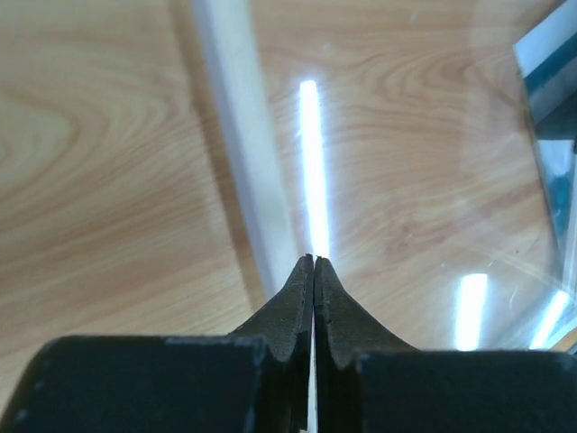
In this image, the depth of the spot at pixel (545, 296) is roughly 16 inches.
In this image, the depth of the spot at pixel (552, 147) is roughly 13 inches.
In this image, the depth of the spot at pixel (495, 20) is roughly 10 inches.
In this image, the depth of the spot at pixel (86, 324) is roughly 7 inches.
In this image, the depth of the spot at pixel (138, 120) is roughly 6 inches.
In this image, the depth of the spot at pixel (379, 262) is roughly 10 inches.
